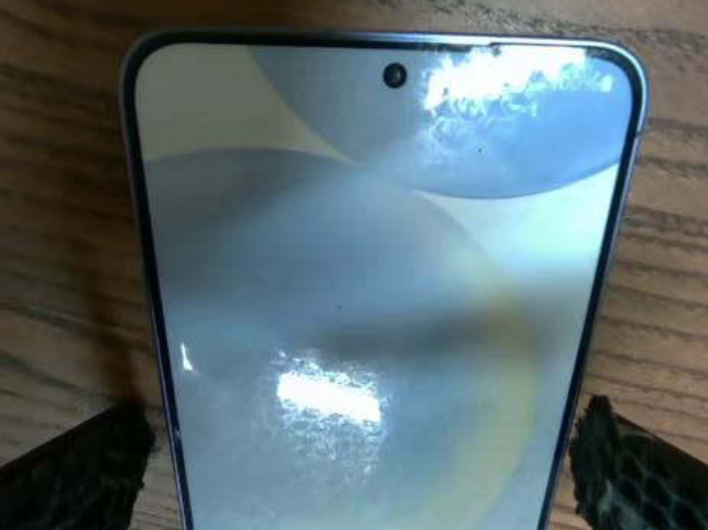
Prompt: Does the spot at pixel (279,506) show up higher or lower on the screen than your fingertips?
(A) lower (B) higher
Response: A

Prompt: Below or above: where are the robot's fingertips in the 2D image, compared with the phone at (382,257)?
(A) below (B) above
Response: A

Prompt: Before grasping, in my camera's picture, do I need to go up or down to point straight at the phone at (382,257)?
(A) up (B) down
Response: A

